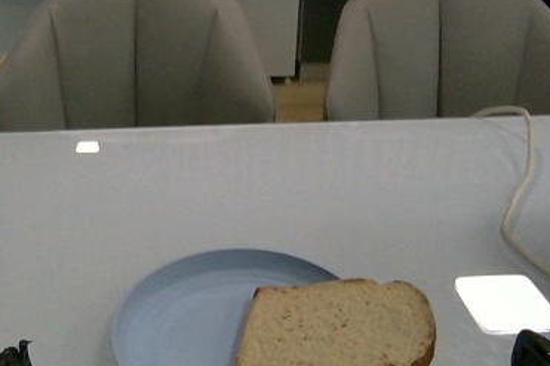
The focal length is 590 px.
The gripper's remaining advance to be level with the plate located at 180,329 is 29.3 cm.
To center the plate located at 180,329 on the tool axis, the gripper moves 2.6 cm to the left and 25.4 cm down.
